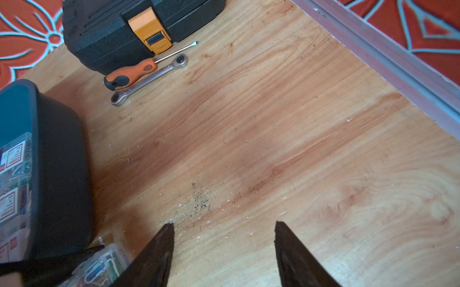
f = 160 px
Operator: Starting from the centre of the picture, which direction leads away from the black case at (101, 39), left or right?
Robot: right
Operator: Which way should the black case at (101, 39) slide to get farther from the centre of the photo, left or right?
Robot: left
